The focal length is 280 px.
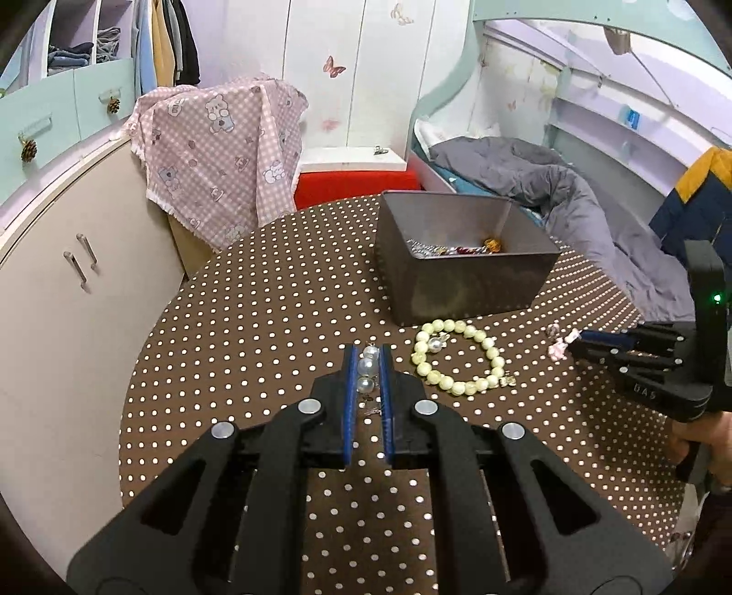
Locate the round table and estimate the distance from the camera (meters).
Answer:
(256, 321), 0.202 meters

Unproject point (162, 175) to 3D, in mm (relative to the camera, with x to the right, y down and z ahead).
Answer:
(-706, -370, 731)

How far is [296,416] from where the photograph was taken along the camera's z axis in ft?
0.220

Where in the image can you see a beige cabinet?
[69, 293]

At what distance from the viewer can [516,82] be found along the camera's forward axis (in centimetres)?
134.4

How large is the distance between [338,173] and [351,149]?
0.285 metres

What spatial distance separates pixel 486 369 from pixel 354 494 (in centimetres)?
12.7

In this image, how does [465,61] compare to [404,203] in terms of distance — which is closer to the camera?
[404,203]

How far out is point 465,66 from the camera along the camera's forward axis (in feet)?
4.109

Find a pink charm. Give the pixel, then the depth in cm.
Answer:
[557,350], 19.7 cm

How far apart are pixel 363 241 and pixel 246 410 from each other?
19.8cm

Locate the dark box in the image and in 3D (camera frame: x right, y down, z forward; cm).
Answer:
(462, 270), at (6.4, -0.8, 18.3)

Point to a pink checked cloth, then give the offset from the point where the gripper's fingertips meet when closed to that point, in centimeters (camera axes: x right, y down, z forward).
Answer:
(220, 151), offset (-47.2, -45.5, 61.6)

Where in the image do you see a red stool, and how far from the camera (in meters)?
(352, 186), 1.364 meters

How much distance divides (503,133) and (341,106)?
112.4cm

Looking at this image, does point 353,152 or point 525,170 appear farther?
point 353,152

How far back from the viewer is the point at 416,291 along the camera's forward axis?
189mm

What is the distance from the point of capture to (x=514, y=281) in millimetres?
204

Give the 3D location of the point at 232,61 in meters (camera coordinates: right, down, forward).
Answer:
(-0.707, -1.159, 1.002)

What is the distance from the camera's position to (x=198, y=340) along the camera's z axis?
18.1 centimetres

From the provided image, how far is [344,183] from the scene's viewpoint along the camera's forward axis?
1.341 meters

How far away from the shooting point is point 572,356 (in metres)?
0.199

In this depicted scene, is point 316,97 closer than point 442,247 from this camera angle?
No
